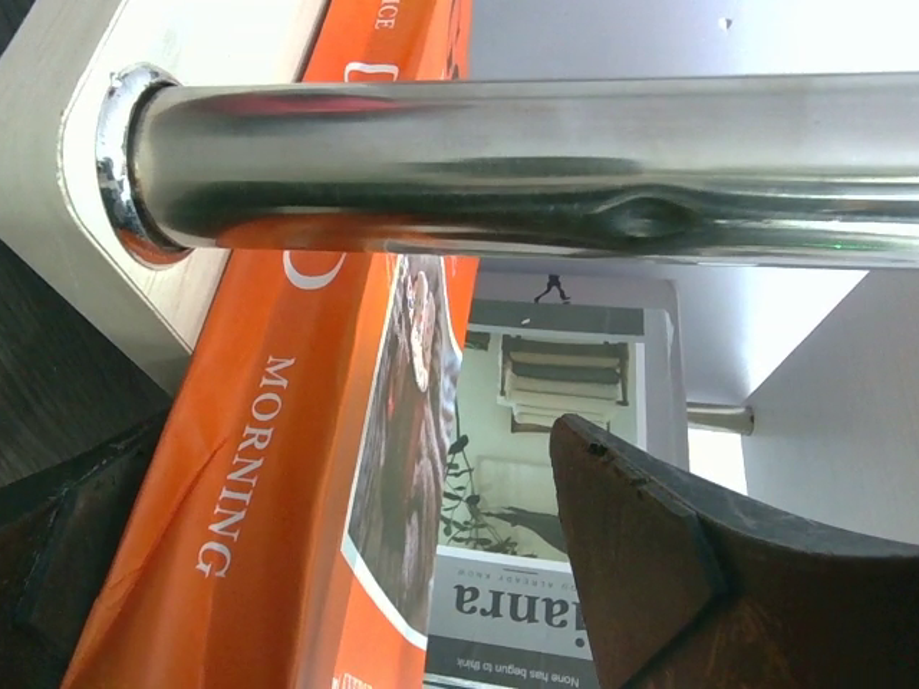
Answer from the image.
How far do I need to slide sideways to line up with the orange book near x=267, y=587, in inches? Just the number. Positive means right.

-0.6

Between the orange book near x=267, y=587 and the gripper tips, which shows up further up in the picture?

The gripper tips

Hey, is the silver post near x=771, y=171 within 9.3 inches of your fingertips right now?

Yes

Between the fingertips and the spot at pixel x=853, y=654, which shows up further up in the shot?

The fingertips

